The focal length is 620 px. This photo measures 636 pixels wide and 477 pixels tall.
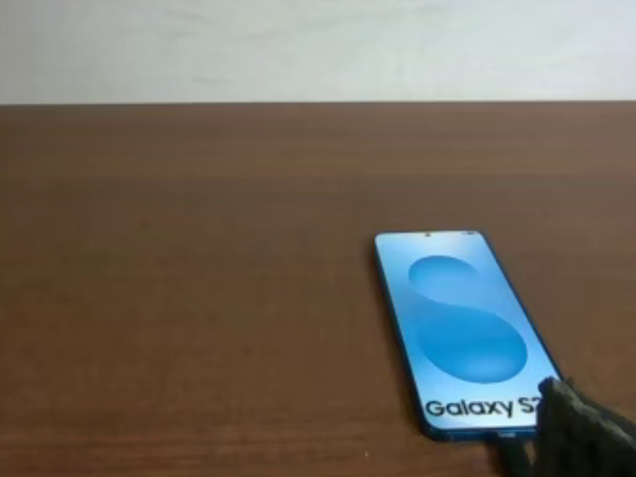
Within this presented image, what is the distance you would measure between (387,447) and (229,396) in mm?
80

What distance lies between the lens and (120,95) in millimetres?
601

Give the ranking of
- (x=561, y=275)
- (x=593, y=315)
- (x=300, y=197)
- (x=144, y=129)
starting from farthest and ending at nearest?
(x=144, y=129), (x=300, y=197), (x=561, y=275), (x=593, y=315)

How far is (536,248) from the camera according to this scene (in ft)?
1.407

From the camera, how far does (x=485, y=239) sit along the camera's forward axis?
0.436 meters

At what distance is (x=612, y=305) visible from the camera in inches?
15.17

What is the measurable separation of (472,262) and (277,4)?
1.027 ft

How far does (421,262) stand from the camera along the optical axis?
1.308 ft

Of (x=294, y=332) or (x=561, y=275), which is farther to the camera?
(x=561, y=275)

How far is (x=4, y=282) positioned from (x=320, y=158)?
0.882ft

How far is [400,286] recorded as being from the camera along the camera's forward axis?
379mm

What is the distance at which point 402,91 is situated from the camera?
24.49 inches

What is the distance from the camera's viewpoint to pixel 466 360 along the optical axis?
333 millimetres

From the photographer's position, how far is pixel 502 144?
0.556 meters

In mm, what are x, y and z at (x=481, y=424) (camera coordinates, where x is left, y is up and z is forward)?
(-75, -86, 300)

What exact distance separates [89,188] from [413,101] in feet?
1.096

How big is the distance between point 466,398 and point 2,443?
0.223 metres

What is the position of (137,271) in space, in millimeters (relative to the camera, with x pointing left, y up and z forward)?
(117, -21, 389)

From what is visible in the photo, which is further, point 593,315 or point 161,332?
point 593,315

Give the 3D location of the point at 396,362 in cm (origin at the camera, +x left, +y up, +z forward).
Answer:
(-4.1, -6.5, 33.8)

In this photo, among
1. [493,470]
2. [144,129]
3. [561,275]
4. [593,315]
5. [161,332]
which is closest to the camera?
[493,470]

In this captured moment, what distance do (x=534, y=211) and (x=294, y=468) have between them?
0.921 feet

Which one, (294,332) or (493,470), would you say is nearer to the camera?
(493,470)
